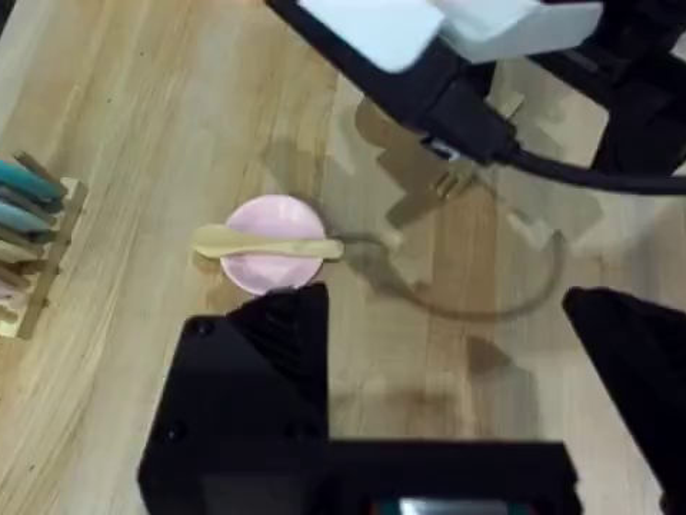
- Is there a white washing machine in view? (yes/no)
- no
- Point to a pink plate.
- (275, 226)
